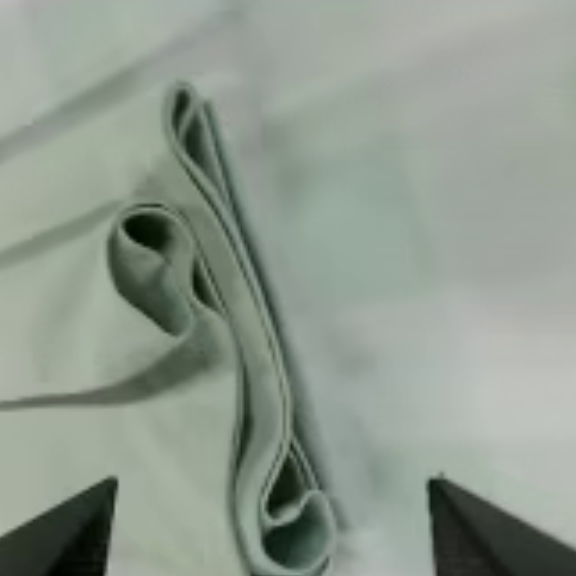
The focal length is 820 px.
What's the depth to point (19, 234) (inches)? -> I'd say 12.2 in.
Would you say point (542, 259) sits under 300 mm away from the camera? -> Yes.
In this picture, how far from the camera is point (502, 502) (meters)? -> It's roughly 0.216 m from the lens.
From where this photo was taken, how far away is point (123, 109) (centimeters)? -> About 25.3 cm from the camera.
